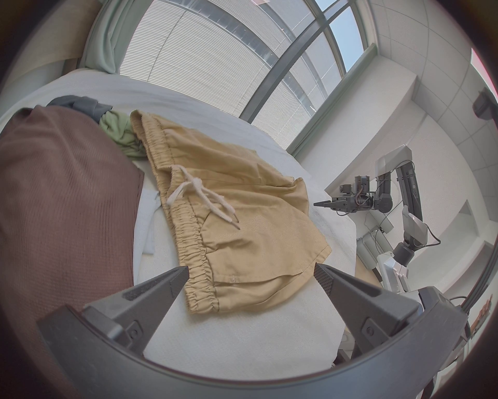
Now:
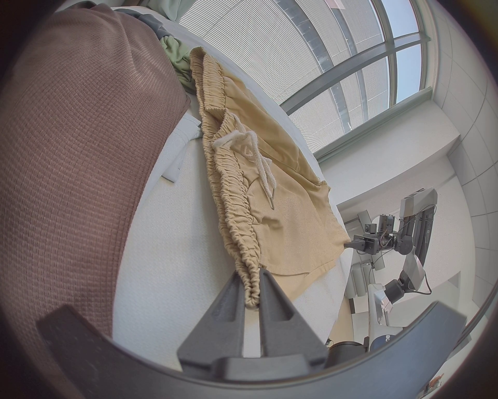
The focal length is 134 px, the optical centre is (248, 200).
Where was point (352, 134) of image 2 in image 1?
[317, 116]
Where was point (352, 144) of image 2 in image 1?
[321, 125]
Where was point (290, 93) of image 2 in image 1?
[246, 99]
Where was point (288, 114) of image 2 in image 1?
[250, 121]
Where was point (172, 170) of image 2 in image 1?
[148, 245]
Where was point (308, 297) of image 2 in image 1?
[303, 299]
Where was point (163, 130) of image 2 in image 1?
[128, 222]
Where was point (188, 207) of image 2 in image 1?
[168, 270]
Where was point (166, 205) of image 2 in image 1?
[153, 275]
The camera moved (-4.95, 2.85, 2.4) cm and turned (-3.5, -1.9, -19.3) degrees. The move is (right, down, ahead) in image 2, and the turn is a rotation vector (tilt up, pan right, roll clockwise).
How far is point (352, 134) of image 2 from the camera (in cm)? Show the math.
In image 1: (317, 116)
Lens distortion: too large to triangulate
Depth by eye ≈ 153.5 cm
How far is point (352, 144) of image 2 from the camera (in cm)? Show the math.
In image 1: (321, 125)
Lens distortion: too large to triangulate
Depth by eye ≈ 164.4 cm
